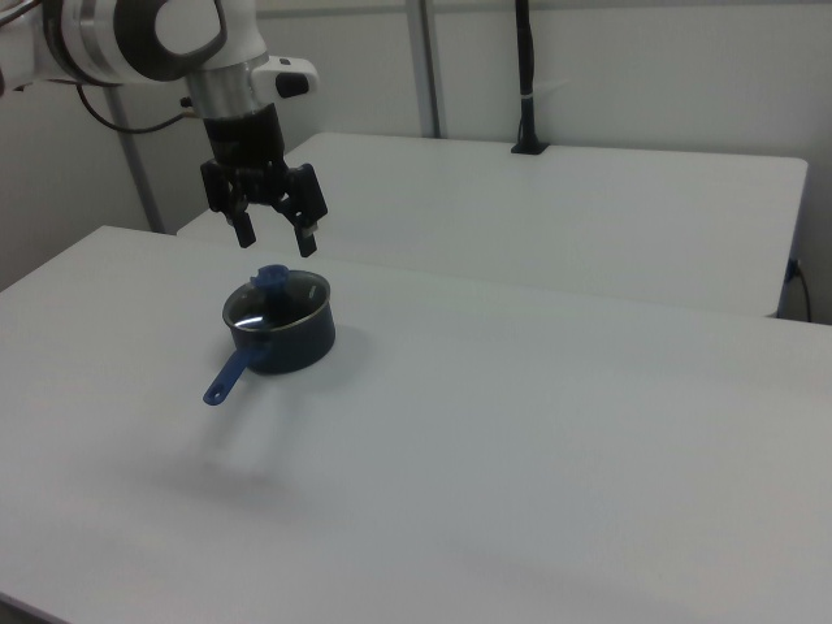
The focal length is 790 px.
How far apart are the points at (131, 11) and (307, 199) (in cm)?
24.8
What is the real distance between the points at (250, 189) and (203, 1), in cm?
21.6
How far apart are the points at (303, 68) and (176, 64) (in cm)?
14.4
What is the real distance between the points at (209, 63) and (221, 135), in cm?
7.6
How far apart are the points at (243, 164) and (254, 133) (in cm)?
3.5
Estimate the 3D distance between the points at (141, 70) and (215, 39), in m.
0.074
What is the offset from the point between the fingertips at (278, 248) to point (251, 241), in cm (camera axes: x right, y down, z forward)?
-3.6, -1.1, 2.2
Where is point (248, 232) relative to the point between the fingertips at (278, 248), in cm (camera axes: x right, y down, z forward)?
-3.8, -2.1, 1.6
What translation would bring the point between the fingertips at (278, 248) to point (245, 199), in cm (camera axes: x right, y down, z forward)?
-3.2, -5.2, -3.2
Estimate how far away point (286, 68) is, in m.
0.785
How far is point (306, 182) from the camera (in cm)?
82.4
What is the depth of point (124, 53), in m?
0.665
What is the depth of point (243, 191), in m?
0.865
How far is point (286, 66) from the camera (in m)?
0.787
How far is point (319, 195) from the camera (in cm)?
84.0
